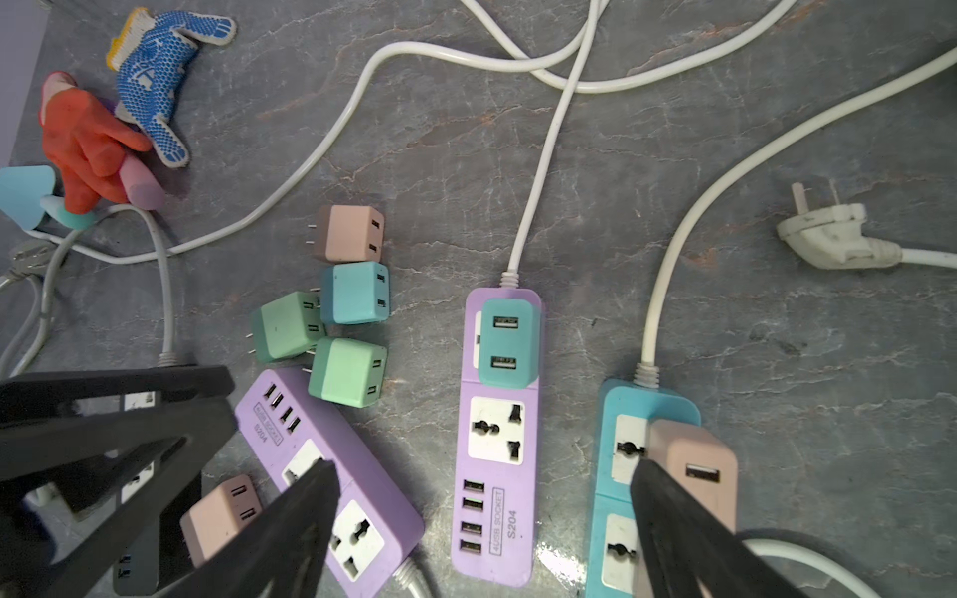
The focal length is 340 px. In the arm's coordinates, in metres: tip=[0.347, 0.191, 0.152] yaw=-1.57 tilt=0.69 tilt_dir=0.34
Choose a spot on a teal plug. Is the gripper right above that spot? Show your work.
Teal plug: at (510, 339)
Going straight down, the gripper lands at: (529, 412)
Error right in the image ~ -0.002 m
Error up in the image ~ 0.039 m
Image right, in the arm's axes = (cos(yaw), sin(yaw)) = (cos(-1.57), sin(-1.57)) = (0.001, -1.000)
Image up, in the arm's axes = (-sin(yaw), cos(yaw)) = (1.000, 0.001)
Move = error right * image right + error up * image up = -0.002 * (0.001, -1.000) + 0.039 * (1.000, 0.001) = (0.039, 0.002) m
New position = tip + move = (0.347, 0.191) + (0.039, 0.002) = (0.386, 0.193) m
Length of the move = sqrt(0.039**2 + 0.002**2) = 0.039 m
Lined up (within 0.02 m)? 0.039 >= 0.02, so no
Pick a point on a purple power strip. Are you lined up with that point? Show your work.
Purple power strip: at (493, 530)
Going straight down, the gripper lands at: (529, 412)
Error right in the image ~ -0.022 m
Error up in the image ~ -0.062 m
Image right, in the arm's axes = (cos(yaw), sin(yaw)) = (cos(-1.57), sin(-1.57)) = (0.001, -1.000)
Image up, in the arm's axes = (-sin(yaw), cos(yaw)) = (1.000, 0.001)
Move = error right * image right + error up * image up = -0.022 * (0.001, -1.000) + (-0.062) * (1.000, 0.001) = (-0.062, 0.022) m
New position = tip + move = (0.347, 0.191) + (-0.062, 0.022) = (0.285, 0.213) m
Length of the move = sqrt((-0.062)**2 + 0.022**2) = 0.066 m
Lined up (within 0.02 m)? 0.066 >= 0.02, so no
